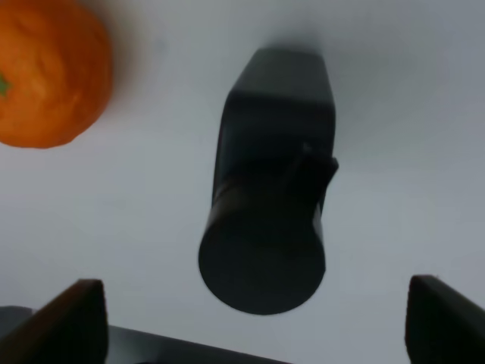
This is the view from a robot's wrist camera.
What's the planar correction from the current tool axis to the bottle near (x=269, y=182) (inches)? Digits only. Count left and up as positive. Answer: (0, 1)
